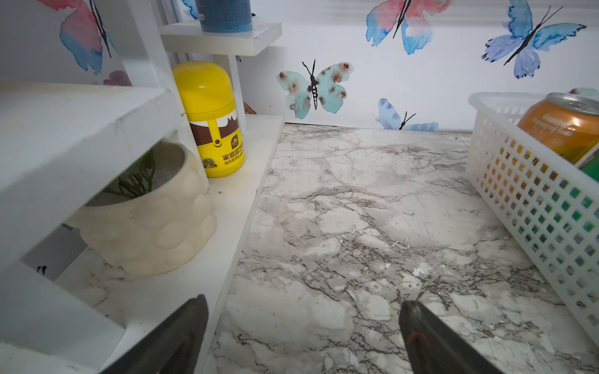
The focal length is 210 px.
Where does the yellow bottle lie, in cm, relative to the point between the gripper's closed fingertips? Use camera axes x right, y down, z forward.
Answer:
(-10.6, -16.1, 12.8)
